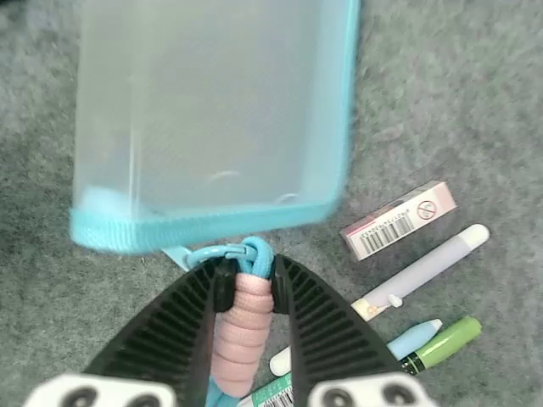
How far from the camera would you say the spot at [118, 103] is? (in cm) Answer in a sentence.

The distance between the lens and the spot at [118, 103] is 18.9 centimeters.

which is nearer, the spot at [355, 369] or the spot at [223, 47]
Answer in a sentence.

Comparing the spot at [355, 369] with the spot at [223, 47], the nearer to the camera is the spot at [355, 369].

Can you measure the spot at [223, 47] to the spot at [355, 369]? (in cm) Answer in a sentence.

The vector from the spot at [223, 47] to the spot at [355, 369] has a length of 16.5 centimeters.

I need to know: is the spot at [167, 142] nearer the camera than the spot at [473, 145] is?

Yes.

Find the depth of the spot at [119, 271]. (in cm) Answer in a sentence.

The camera is separated from the spot at [119, 271] by 20.1 centimeters.

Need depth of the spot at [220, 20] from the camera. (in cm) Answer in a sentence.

The spot at [220, 20] sits 19.2 centimeters from the camera.

